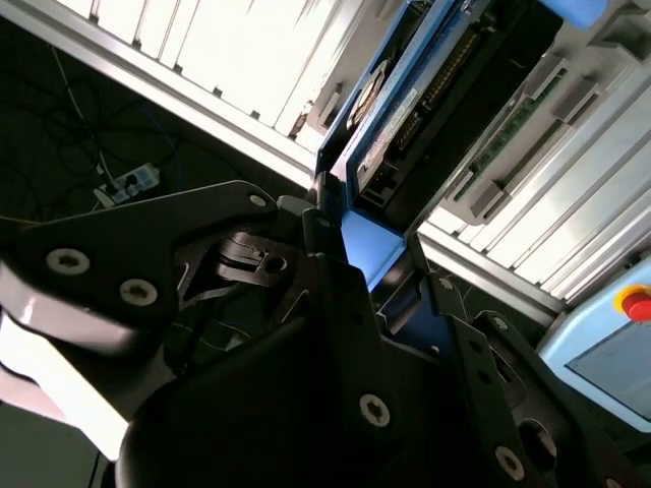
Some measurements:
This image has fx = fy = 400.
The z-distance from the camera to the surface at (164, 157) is 126.7 centimetres.
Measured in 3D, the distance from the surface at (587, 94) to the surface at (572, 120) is 2.2 centimetres.
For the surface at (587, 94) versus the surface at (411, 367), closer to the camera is the surface at (411, 367).
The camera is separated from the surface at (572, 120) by 33.5 centimetres.
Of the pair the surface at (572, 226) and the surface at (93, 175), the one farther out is the surface at (93, 175).
